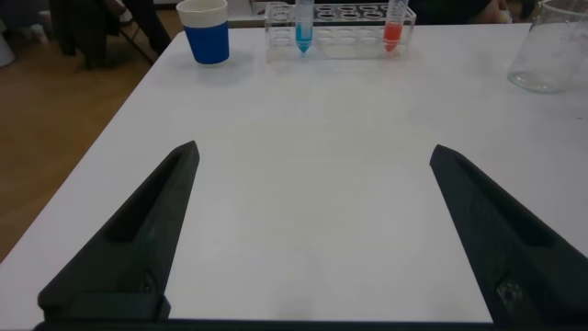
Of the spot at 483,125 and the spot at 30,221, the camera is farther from the spot at 30,221.
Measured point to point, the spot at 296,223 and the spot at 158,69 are 38.0 cm apart.
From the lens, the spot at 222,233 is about 26.4 cm away.
